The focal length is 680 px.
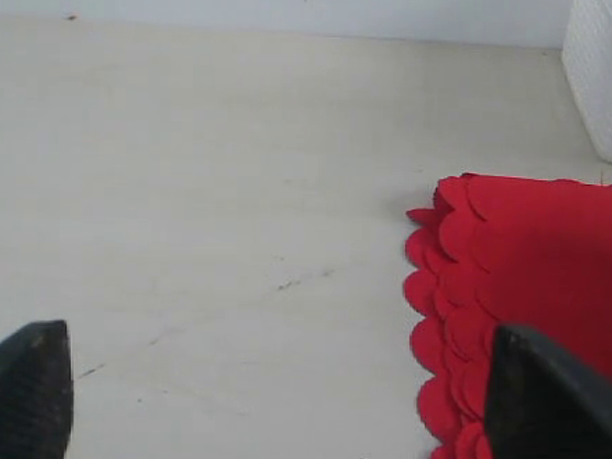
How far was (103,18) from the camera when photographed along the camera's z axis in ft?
1.995

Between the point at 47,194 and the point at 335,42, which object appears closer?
the point at 47,194

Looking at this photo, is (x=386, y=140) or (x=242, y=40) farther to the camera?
(x=242, y=40)

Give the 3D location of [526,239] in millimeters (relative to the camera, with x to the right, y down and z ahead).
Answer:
(114, 5, 362)

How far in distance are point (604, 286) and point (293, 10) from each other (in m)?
0.369

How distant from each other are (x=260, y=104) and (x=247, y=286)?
0.196 m

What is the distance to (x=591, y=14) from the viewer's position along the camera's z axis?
1.661ft

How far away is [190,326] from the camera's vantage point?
32.4cm

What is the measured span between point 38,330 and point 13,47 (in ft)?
1.681

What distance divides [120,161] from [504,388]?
35.5 centimetres

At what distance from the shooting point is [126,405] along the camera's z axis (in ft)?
0.944

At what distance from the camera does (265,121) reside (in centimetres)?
48.1

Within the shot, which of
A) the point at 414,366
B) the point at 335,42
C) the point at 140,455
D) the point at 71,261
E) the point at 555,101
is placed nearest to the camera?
the point at 140,455

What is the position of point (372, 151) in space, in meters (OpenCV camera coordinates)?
(0.045, -0.052, 0.458)

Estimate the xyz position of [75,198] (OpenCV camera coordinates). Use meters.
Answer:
(-0.135, -0.018, 0.397)

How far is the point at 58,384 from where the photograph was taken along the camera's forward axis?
11.3 cm

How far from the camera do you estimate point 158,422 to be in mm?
283

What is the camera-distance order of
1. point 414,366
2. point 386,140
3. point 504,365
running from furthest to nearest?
point 386,140, point 414,366, point 504,365

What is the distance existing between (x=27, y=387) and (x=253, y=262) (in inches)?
10.33

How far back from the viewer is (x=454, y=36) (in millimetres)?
605

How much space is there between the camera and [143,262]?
1.170 ft
